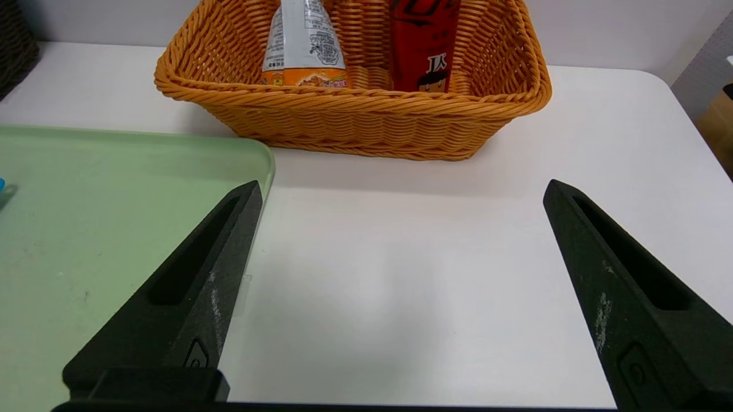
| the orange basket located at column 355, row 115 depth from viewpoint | 28 centimeters |
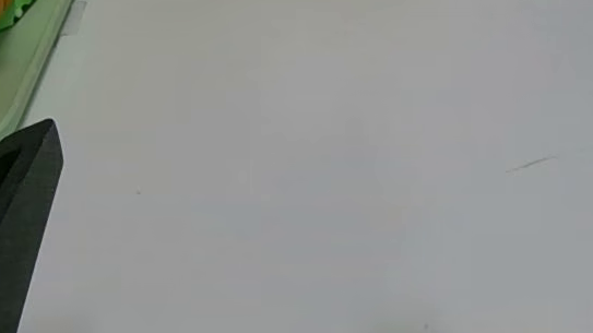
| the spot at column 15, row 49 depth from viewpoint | 31 centimeters |
